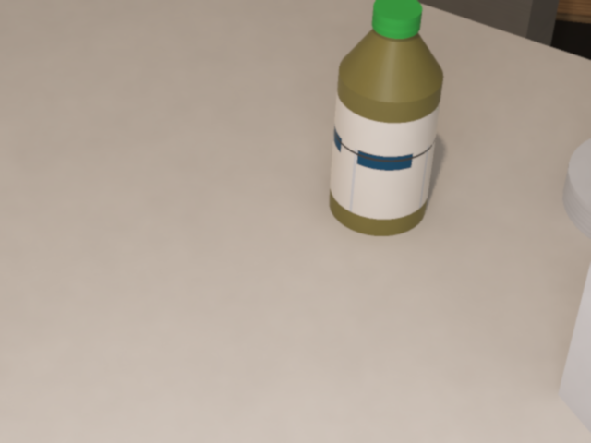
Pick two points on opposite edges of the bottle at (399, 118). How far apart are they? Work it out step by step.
Real size ≈ 6.4 cm
Edge pixels: (336, 113), (437, 121)
Apparent size = sqrt((437 - 336)^2 + (121 - 113)^2) = 101 px
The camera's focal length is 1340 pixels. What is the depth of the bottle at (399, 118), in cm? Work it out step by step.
Depth = focal length * real size / apparent size = 1340 * 6.4 / 101 = 84.9 cm
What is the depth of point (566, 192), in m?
0.919
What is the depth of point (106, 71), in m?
1.028
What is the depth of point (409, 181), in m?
0.868
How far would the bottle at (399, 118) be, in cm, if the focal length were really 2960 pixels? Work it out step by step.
Depth = focal length * real size / apparent size = 2960 * 6.4 / 101 = 187.6 cm
